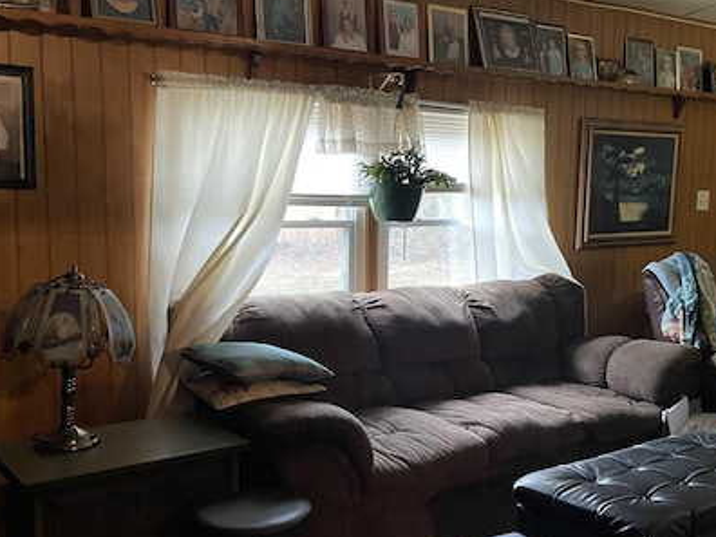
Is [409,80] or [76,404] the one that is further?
[409,80]

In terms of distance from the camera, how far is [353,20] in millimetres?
3627

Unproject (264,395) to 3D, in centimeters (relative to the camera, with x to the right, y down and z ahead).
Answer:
(-32, 44, 281)

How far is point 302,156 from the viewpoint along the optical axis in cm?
366

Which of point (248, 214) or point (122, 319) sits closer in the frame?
point (122, 319)

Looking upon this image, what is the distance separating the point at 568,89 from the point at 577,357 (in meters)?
1.46

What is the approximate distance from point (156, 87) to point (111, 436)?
1330 mm

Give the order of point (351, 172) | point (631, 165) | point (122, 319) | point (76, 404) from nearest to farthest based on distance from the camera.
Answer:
point (122, 319), point (76, 404), point (351, 172), point (631, 165)

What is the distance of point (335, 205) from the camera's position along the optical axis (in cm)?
374

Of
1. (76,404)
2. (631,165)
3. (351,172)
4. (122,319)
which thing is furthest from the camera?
(631,165)

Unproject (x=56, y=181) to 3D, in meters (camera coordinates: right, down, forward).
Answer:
(-1.09, -0.31, 3.06)

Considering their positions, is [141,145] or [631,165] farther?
[631,165]

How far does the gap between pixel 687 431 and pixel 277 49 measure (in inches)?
94.9

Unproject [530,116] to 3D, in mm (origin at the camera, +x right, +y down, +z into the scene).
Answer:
(894, -784, 4153)

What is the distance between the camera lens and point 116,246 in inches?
126

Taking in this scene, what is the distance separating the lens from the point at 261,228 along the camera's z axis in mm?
3384

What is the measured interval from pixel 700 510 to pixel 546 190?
2326 mm

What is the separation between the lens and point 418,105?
3786 mm

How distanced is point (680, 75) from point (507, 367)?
221 cm

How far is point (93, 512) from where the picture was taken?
241 cm

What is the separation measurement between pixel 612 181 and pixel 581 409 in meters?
1.68

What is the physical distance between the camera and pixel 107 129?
3.14 metres

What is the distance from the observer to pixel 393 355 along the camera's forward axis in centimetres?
350
